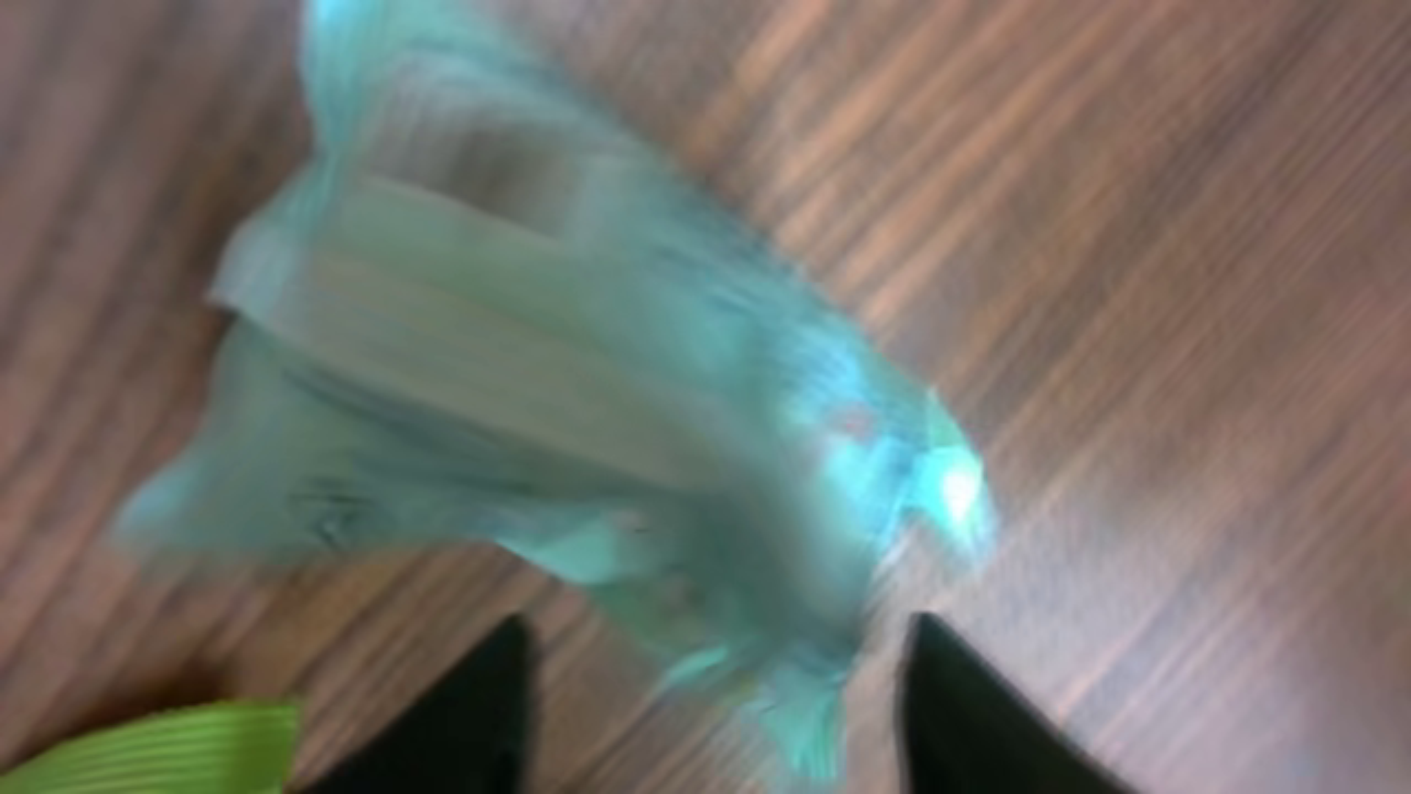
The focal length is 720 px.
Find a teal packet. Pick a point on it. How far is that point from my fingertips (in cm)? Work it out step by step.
Where the fingertips would meet: pixel (700, 652), depth ≈ 9.5 cm
Teal packet: pixel (536, 367), depth ≈ 11.9 cm
Ahead = object depth - fingertip depth = 11.9 - 9.5 = 2.4 cm
Right of the fingertips ≈ -2.7 cm
Down from the fingertips ≈ -3.9 cm
Distance = √(ahead² + right² + down²) = √(2.4² + (-2.7)² + (-3.9)²) = 5.3 cm
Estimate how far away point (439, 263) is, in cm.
11.1
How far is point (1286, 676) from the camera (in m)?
0.200
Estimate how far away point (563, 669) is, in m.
0.147
